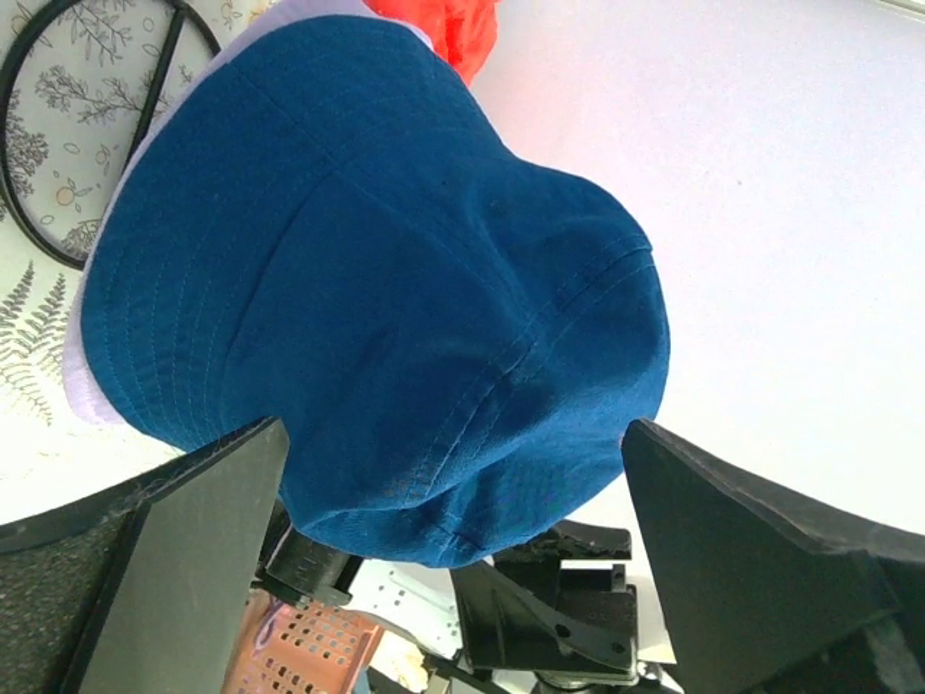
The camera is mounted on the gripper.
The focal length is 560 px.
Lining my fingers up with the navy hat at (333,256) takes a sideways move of 3.3 centimetres to the left.
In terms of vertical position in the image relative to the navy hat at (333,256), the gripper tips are further down.
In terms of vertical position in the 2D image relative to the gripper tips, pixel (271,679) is further down.
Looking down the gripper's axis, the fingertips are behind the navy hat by 4.1 centimetres.
